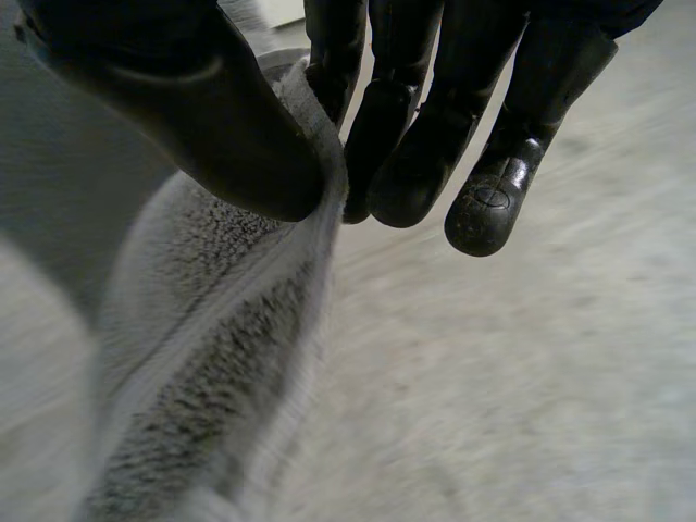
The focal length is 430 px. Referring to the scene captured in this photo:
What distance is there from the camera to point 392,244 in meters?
0.645

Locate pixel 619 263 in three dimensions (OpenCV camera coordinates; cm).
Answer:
(39.6, 0.9, 61.1)

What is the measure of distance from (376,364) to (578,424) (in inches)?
9.90

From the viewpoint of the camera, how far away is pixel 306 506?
0.483 meters

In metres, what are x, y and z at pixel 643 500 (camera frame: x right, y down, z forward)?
(0.332, 0.270, 0.471)

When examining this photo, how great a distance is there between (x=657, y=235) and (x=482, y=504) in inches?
18.27

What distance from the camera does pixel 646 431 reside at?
50.5 centimetres

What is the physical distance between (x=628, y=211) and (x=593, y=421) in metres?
0.332

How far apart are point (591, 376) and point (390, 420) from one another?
26.0 cm

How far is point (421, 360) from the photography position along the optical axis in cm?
55.8

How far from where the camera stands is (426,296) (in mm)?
602

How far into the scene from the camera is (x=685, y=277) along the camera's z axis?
1.952 ft

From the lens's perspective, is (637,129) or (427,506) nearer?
(427,506)

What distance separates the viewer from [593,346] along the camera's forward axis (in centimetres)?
55.7

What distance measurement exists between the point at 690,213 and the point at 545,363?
0.348 m

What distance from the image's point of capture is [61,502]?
492 millimetres

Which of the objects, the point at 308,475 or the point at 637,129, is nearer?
the point at 308,475

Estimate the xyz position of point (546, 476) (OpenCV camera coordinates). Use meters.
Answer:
(0.232, 0.252, 0.487)

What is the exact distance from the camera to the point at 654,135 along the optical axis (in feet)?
2.366

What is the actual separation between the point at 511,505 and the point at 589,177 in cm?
50.4
